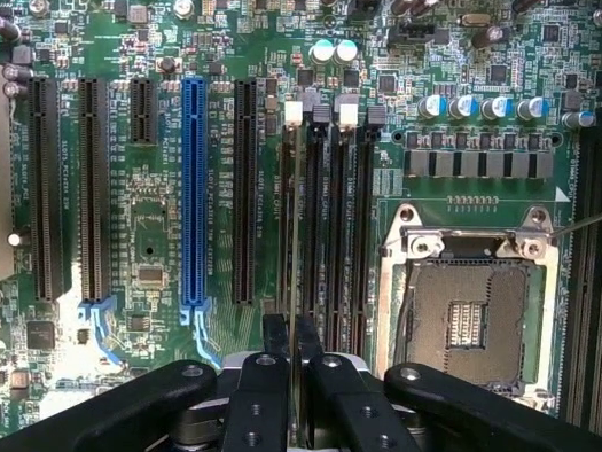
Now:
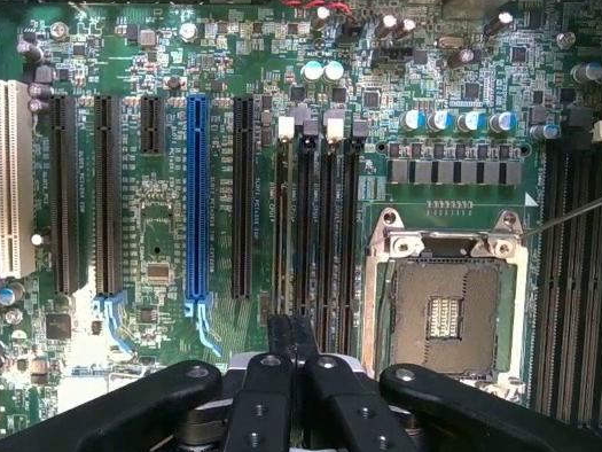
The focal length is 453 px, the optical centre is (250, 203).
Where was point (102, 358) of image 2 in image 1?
[89, 370]
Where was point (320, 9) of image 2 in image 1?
out of view
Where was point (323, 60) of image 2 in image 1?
[334, 39]
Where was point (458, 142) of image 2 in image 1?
[482, 131]
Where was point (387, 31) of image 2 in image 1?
[405, 6]
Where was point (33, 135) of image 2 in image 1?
[11, 124]
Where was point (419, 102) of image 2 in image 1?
[439, 87]
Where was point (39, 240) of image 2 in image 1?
[17, 240]
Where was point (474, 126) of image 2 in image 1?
[501, 113]
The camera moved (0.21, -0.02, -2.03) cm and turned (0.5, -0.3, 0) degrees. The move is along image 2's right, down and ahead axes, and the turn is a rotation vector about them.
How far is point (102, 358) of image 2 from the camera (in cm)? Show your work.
Same point in image 1: (89, 370)
Lens distortion: small
With the camera's turn undone = (89, 370) rotated by (-0.5, 0.3, 0) degrees = (91, 374)
Disparity in y = 374 - 358 = 16 px
Pixels from centre = 374 - 203 = 171 px
Depth = (focal length * move down - pixels from centre * move ahead) / disparity = (453 * (-0.02) - 171 * (-2.03)) / 16 = (-9.06 - (-347.13)) / 16 = 338.07 / 16 = 21.1 cm
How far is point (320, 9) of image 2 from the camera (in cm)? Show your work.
Same point in image 1: out of view, so can't triangulate
Depth by eye ≈ 18.9 cm
